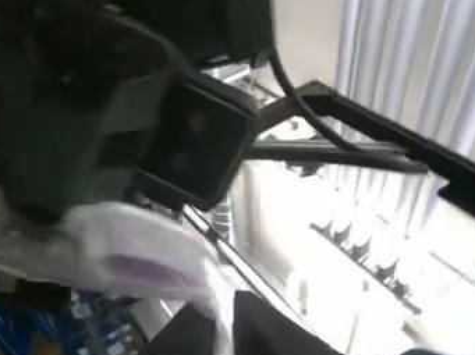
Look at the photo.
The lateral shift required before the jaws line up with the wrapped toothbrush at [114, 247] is 2.6cm to the left.
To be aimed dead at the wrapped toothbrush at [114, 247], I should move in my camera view up.
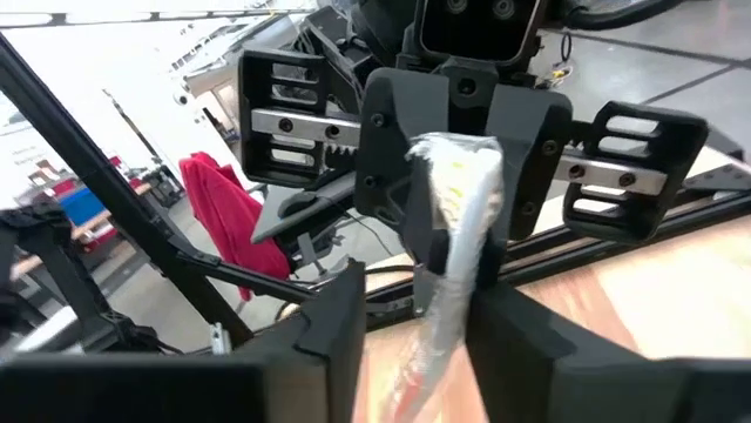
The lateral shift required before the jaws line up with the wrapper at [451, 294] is 0.8cm to the right.
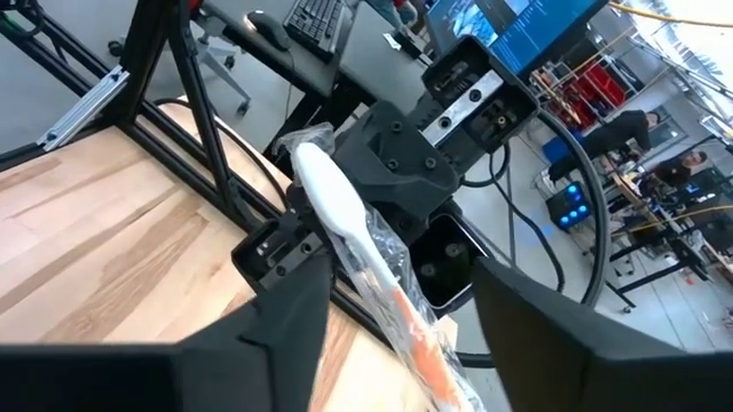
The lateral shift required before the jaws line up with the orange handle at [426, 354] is 1.0cm to the right.
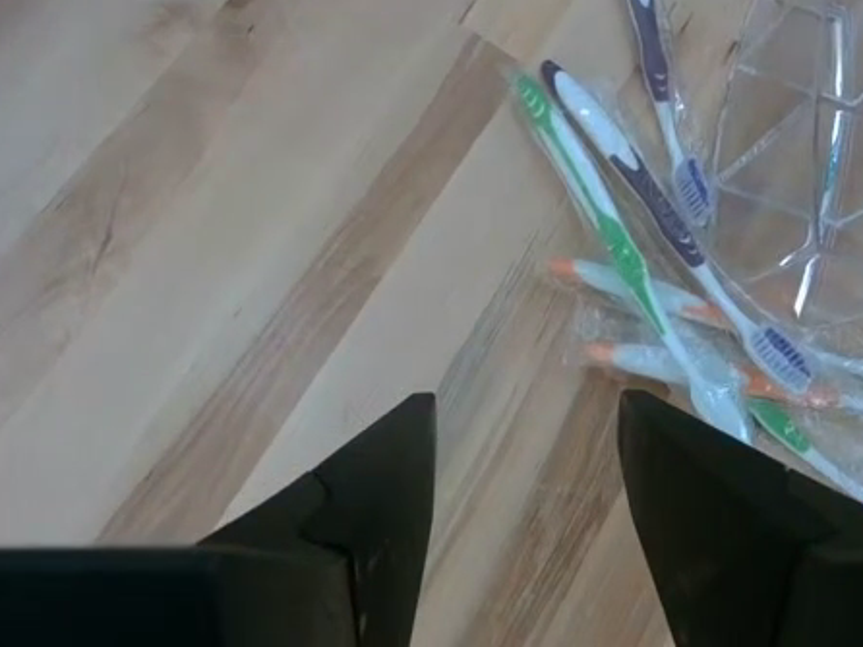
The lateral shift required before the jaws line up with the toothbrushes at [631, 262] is 5.3cm to the right.
